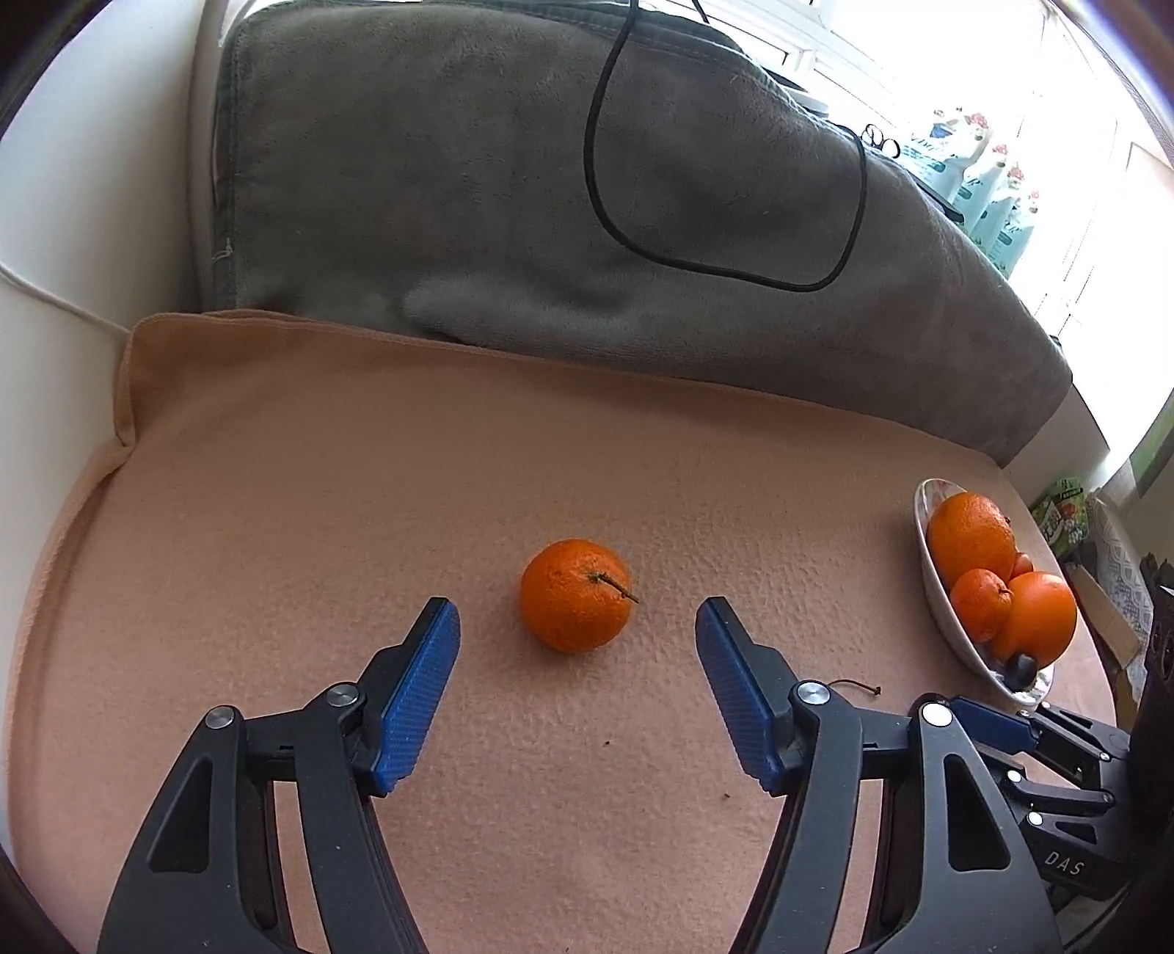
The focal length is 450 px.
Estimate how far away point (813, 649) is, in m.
0.170
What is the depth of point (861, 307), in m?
0.212
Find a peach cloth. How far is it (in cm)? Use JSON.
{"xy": [366, 478], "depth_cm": 16.9}
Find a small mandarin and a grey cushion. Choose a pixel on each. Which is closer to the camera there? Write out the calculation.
Small mandarin: pixel (577, 595), depth ≈ 13.2 cm
Grey cushion: pixel (513, 205), depth ≈ 17.8 cm
Comparison: 13.2 < 17.8
Answer: small mandarin
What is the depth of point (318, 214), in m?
0.165
